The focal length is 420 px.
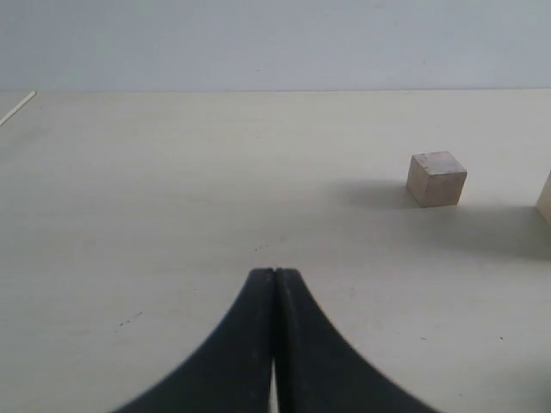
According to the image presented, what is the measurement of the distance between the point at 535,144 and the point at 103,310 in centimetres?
51.7

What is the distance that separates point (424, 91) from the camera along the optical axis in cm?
66.2

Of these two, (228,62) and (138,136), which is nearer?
(138,136)

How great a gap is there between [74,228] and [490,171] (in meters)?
0.44

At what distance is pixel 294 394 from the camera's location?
0.209 ft

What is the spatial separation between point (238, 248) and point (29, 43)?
48.2 cm

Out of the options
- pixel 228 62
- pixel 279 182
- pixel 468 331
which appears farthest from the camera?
pixel 228 62

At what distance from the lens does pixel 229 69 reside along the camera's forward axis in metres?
0.65

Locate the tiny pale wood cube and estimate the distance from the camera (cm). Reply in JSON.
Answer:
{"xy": [436, 178], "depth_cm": 40.9}

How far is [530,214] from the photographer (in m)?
0.42

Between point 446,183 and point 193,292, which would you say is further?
point 446,183

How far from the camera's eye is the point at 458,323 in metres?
0.32

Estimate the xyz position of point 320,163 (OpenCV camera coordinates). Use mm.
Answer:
(55, -28, 497)

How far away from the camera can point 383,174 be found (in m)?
0.48

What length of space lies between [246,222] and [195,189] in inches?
3.14

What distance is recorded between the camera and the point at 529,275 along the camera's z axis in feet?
1.16

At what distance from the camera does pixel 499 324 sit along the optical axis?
31.6cm

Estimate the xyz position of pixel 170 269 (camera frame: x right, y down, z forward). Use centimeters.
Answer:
(-8.8, 7.0, 36.2)
